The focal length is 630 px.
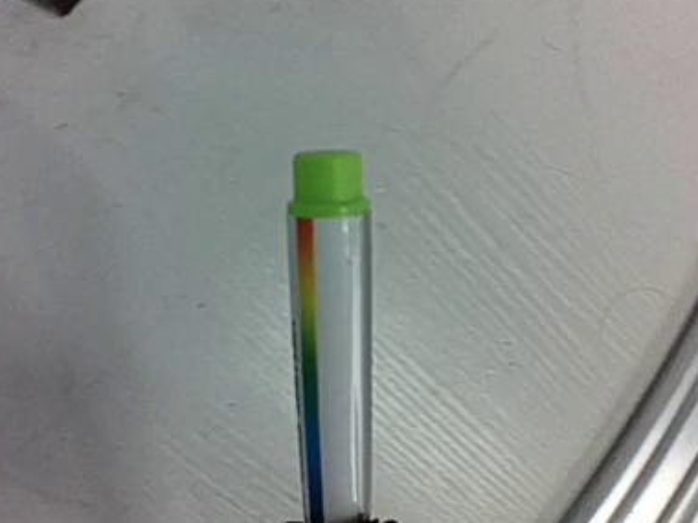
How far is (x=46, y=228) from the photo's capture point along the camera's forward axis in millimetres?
192

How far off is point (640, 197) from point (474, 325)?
0.11m

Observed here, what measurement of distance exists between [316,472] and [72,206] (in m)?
0.15

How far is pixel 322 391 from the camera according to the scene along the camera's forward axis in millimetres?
81

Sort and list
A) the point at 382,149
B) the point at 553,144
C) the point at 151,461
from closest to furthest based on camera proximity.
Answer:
the point at 151,461, the point at 382,149, the point at 553,144

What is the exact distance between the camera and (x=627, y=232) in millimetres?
267

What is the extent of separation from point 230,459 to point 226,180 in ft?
0.32

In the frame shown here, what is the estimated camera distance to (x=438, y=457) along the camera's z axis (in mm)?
234

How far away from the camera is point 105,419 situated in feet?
0.64

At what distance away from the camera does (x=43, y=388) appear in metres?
0.19

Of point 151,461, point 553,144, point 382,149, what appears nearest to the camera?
point 151,461

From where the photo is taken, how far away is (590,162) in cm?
26.1

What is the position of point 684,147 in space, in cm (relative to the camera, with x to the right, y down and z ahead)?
(17.0, -5.6, 28.2)

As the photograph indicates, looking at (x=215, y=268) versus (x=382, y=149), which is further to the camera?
(x=382, y=149)

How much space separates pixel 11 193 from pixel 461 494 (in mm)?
201

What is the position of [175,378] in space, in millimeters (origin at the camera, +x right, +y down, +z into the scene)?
(-58, 40, 204)

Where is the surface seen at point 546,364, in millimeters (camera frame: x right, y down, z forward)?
(82, 43, 250)

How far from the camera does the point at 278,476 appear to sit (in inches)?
8.43

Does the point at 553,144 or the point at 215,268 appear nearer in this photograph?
the point at 215,268

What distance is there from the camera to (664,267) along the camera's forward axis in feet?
0.90

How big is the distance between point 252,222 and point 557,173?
0.430 feet

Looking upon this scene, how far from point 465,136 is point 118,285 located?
142 mm
